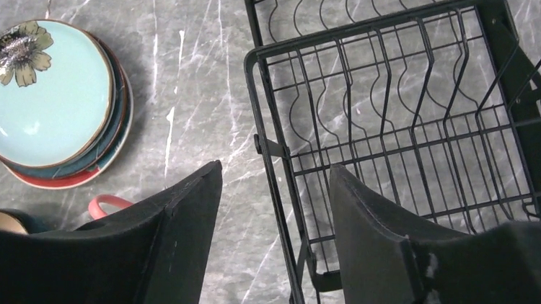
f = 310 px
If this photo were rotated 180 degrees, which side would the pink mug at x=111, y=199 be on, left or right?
Right

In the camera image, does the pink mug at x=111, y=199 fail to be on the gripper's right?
Yes

